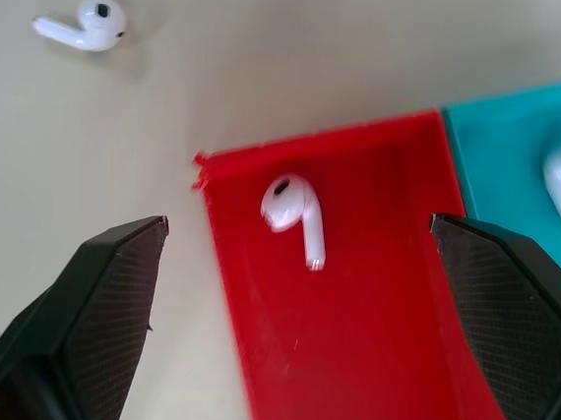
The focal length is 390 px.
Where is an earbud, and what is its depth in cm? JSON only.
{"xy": [293, 211], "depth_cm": 14.5}
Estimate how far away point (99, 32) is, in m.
0.154
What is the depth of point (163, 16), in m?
0.167
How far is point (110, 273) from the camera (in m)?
0.068
